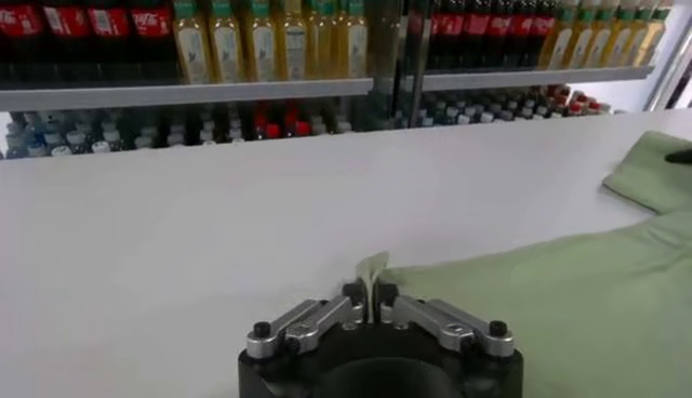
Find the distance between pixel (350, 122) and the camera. About 1047 millimetres
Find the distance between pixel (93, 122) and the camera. About 866 millimetres
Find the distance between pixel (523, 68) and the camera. About 1015 millimetres
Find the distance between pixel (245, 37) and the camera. About 759 millimetres
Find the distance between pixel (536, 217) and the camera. About 304 millimetres
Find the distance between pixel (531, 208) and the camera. About 316 millimetres
